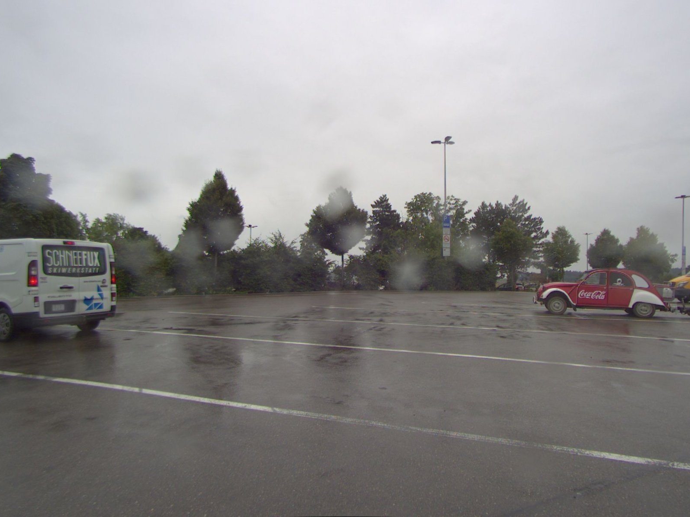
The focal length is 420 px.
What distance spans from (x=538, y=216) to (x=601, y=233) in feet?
52.2

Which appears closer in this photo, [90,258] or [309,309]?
[90,258]

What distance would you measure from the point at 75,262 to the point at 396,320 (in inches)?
313

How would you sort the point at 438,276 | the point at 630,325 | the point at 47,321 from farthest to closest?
the point at 438,276 > the point at 630,325 > the point at 47,321

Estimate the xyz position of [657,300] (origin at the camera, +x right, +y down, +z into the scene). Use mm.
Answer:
(9648, 1259, 13097)

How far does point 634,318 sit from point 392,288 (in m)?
15.7

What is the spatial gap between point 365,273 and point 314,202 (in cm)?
539

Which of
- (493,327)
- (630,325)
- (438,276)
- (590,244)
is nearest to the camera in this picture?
(493,327)

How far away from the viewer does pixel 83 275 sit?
8498mm

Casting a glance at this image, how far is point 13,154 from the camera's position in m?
22.1

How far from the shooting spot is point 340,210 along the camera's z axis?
2554 cm

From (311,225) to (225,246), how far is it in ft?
18.1

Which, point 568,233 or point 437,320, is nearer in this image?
point 437,320

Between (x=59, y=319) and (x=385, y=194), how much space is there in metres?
61.3

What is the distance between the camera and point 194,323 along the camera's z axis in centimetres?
2242

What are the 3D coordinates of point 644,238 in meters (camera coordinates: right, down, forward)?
(28.62, -1.84, 40.53)

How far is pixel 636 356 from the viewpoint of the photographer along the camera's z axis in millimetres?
13072

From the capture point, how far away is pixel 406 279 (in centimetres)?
2832

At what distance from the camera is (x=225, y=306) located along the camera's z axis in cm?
1406

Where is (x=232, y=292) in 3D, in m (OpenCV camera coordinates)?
(-6.40, 1.87, 24.03)

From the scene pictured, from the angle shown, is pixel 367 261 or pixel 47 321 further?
pixel 367 261

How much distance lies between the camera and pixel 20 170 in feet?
71.6

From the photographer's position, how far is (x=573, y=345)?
1369cm
